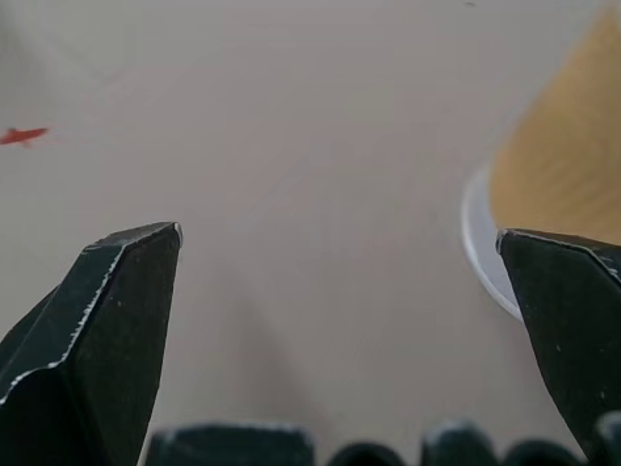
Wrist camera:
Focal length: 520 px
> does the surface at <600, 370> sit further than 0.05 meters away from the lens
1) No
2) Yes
2
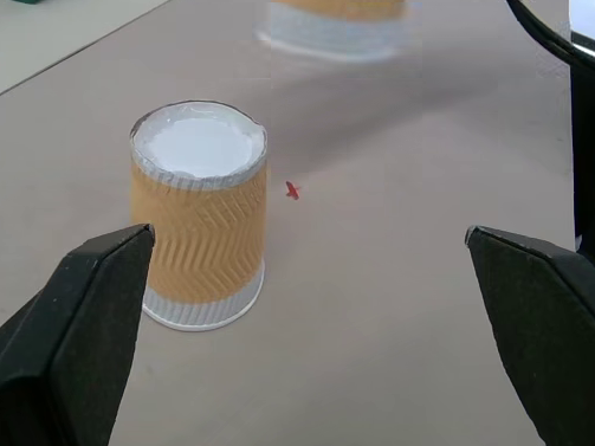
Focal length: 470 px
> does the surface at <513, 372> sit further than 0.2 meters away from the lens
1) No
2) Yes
1
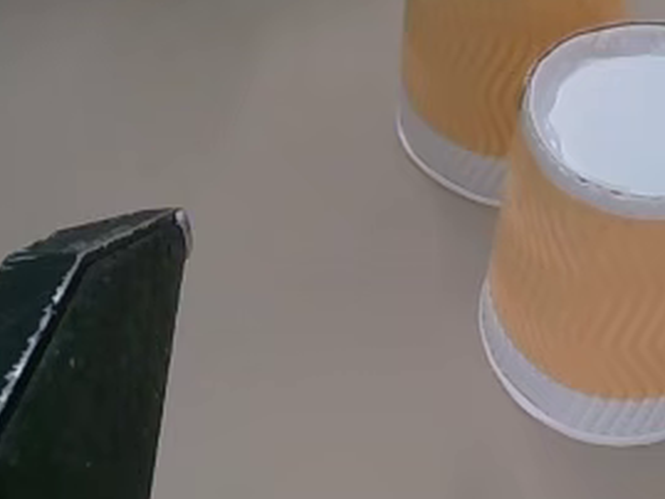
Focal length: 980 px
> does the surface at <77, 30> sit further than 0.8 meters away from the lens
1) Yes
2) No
2
